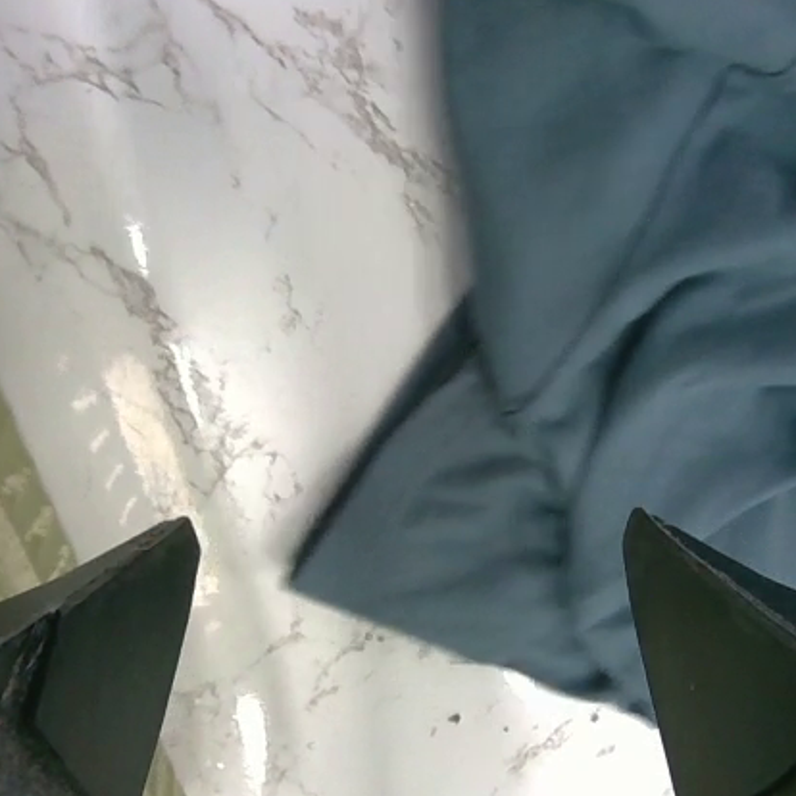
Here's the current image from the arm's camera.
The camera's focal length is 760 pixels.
1. How far does the TCP still need to travel forward to reach the level of the cloth @ (735, 325)?
a) 12 cm
b) 8 cm
c) 18 cm
d) 5 cm
a) 12 cm
2. How big is the sideways gap from the hand to the cloth @ (735, 325), and which way?
a) right 12 cm
b) left 12 cm
a) right 12 cm
